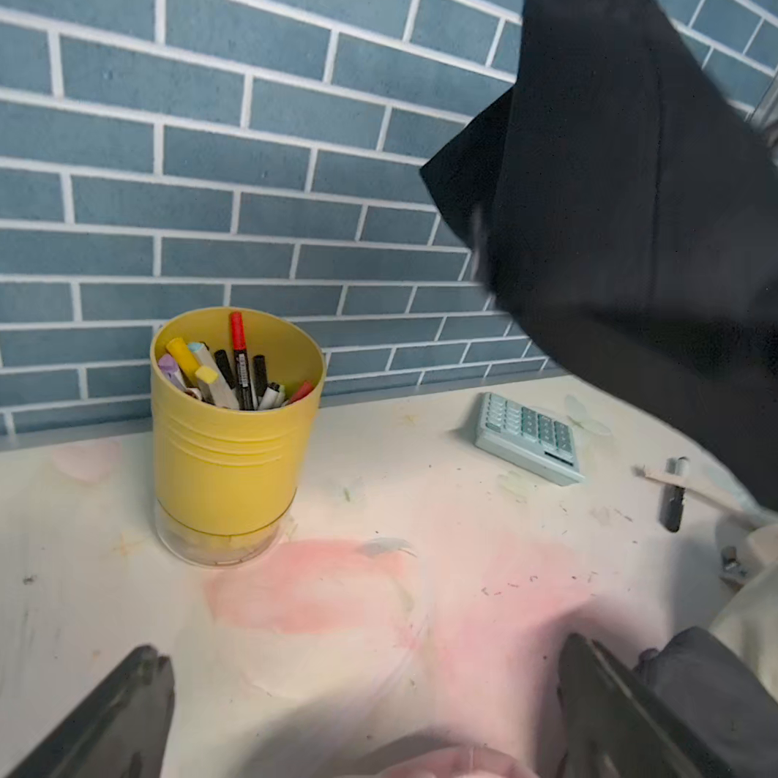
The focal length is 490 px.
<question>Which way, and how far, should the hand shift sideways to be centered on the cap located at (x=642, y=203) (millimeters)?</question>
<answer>72 mm to the right.</answer>
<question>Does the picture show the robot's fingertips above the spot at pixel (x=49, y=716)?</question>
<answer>Yes.</answer>
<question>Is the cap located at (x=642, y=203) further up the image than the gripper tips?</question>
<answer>Yes.</answer>
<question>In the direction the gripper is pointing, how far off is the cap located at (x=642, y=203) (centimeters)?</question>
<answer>Around 6.8 cm.</answer>
